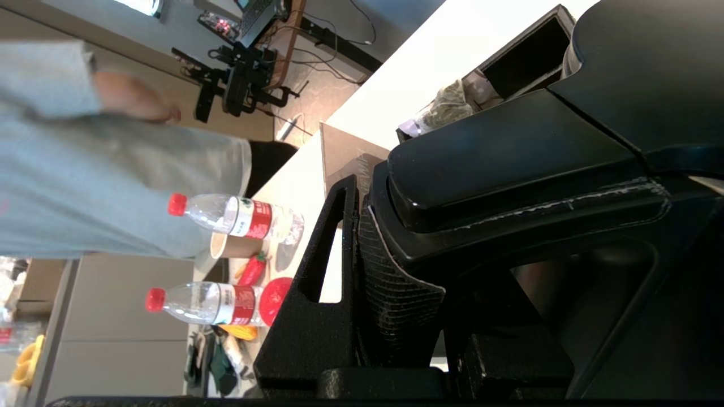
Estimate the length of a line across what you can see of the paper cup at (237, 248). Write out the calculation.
Actual span ≈ 9.9 cm
Opposite edges: (209, 245), (259, 251)
Apparent span = √((259 − 209)² + (251 − 245)²) = 50 px
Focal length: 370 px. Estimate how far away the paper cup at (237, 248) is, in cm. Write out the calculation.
Distance from the camera = focal length × actual span ÷ apparent span = 370 × 9.9 ÷ 50 = 73.3 cm
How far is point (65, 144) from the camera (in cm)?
72.3
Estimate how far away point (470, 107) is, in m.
0.296
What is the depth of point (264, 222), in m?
0.596
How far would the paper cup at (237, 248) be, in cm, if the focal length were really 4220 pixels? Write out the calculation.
Distance from the camera = focal length × actual span ÷ apparent span = 4220 × 9.9 ÷ 50 = 835.6 cm
